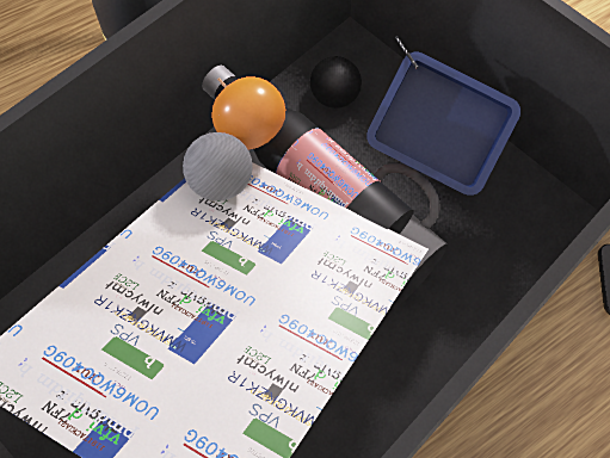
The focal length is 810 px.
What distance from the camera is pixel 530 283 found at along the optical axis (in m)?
0.816

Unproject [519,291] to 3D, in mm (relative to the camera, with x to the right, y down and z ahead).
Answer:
(218, 64, 812)

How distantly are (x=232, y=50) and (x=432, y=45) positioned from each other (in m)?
0.222

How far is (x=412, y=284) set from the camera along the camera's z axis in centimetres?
77.2

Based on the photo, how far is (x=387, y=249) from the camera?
0.669 metres

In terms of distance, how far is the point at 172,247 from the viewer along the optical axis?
640 mm

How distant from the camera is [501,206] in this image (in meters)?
0.851

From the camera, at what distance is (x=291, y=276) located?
635 mm

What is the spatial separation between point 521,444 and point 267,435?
0.322m

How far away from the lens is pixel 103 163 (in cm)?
77.6

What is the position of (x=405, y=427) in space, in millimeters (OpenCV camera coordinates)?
(94, 184, 758)

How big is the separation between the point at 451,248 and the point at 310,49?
290mm

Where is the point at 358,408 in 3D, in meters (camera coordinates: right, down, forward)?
(0.051, 0.168, 0.765)

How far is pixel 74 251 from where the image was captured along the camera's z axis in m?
0.829

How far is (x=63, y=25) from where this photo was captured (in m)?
0.950
